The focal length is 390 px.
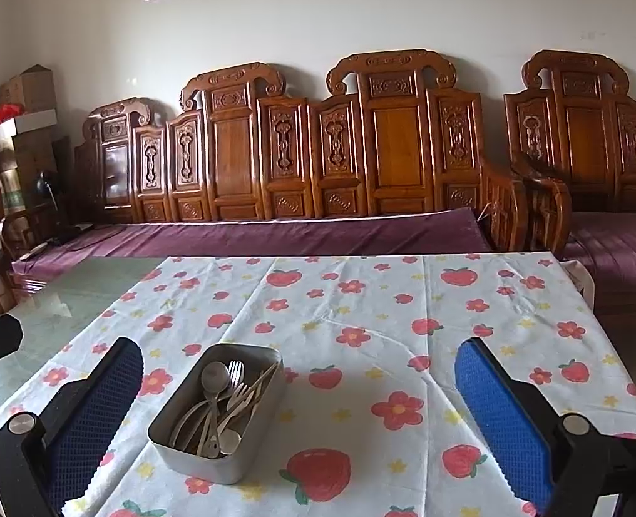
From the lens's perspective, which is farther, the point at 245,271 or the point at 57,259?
the point at 57,259

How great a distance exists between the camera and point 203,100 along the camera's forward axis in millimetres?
1584

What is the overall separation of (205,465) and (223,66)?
163.6 cm

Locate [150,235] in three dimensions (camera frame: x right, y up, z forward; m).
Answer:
(-0.736, 0.098, 1.587)

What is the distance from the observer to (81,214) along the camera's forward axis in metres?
1.895

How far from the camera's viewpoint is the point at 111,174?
1811 millimetres

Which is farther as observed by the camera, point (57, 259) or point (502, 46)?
point (57, 259)

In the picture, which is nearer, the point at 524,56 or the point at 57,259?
the point at 524,56

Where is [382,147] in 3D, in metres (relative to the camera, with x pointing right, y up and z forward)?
(0.256, 0.431, 1.451)

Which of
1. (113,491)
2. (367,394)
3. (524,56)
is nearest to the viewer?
(113,491)

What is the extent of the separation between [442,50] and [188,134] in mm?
1176

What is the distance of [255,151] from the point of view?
1583 millimetres

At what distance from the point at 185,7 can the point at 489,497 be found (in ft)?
6.520

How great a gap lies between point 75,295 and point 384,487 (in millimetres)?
883

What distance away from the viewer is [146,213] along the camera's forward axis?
178.2 centimetres

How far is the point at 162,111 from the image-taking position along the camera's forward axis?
1703 millimetres

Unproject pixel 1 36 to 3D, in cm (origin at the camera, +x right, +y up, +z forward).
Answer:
(-213.9, 147.7, 161.0)

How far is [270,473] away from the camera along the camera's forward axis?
15.82 inches

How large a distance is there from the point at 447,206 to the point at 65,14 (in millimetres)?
2320

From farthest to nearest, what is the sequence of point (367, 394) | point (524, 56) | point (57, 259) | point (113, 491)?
point (57, 259), point (524, 56), point (367, 394), point (113, 491)

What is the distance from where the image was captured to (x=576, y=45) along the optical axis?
3.758 feet

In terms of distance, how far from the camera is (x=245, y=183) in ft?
5.322

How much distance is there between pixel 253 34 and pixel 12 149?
141.4 centimetres
